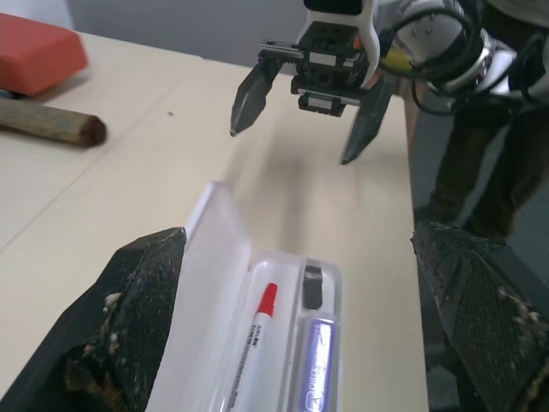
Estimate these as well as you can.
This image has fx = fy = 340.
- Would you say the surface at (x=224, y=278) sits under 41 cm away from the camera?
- Yes
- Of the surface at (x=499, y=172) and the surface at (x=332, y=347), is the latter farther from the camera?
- No
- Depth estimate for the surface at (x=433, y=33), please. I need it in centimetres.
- ~29 cm
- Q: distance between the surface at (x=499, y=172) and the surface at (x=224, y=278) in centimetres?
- ~109 cm
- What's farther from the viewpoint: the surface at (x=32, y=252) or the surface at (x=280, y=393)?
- The surface at (x=32, y=252)
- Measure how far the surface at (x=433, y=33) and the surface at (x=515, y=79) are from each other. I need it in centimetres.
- ~9 cm
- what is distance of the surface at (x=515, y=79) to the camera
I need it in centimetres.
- ~31 cm
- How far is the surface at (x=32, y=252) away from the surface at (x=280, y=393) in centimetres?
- ~26 cm
